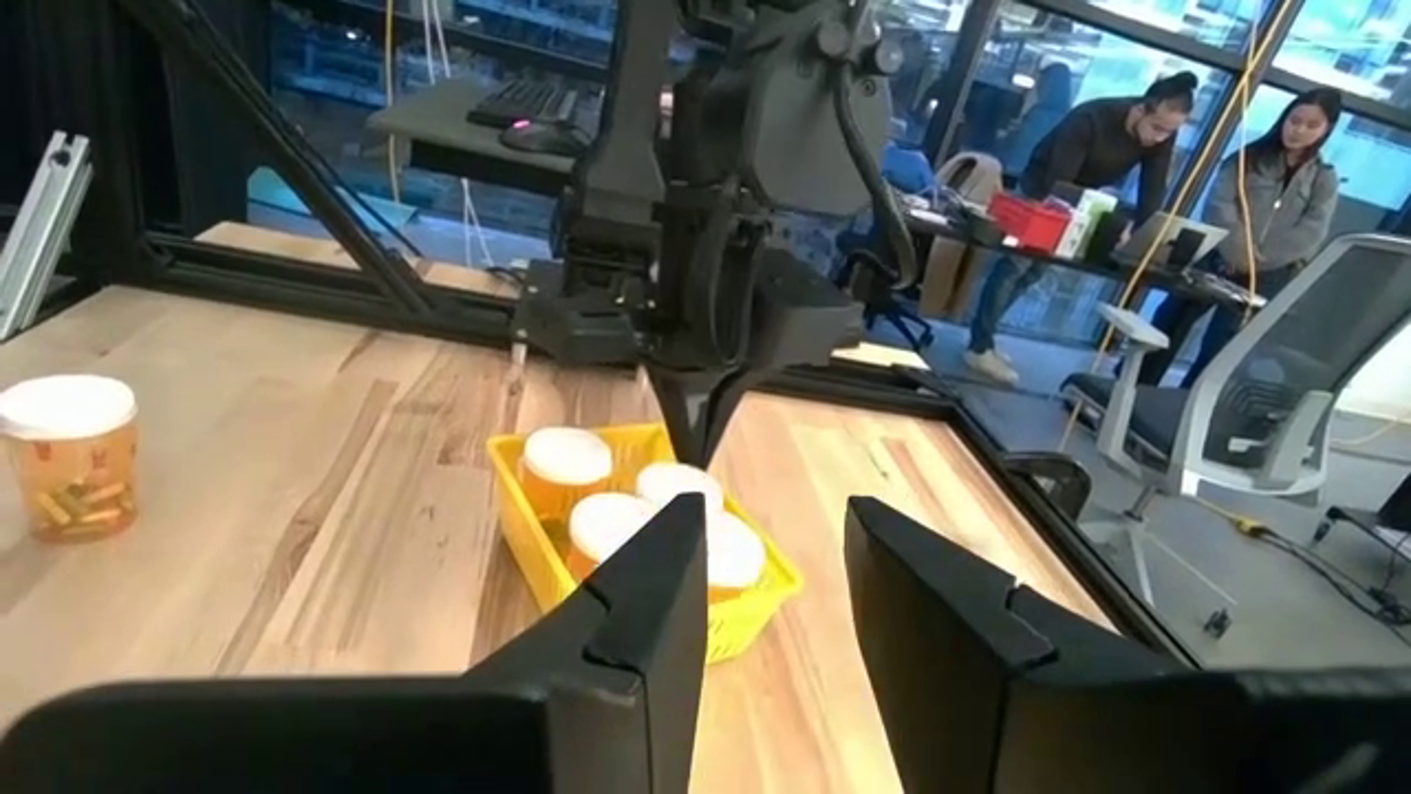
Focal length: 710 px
the white cap located at (565,451) range from camera:
37cm
the white cap located at (565,451) grip opening:
4cm
est. distance the yellow basket located at (640,442) to the white cap located at (565,451):
7cm
